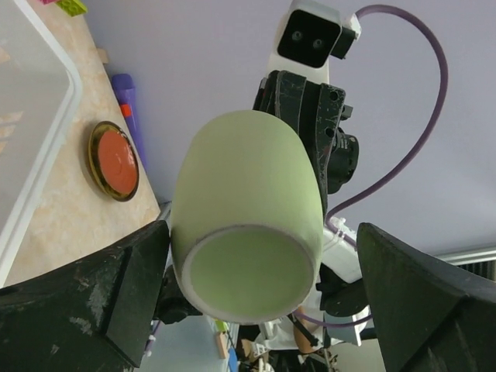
### is the dish rack at (2, 75) to the right of the robot's gripper? True or false?
False.

### Is the dish rack at (2, 75) at a larger or smaller distance from the camera than the green mug at (246, 213)? Say farther or closer.
Farther.

### With respect to the picture, does the dish rack at (2, 75) head down or up to reach the green mug at (246, 213)?
Down.

### one word, left or right: which side of the dish rack at (2, 75) is the green mug at (246, 213) on in the picture?
Right.

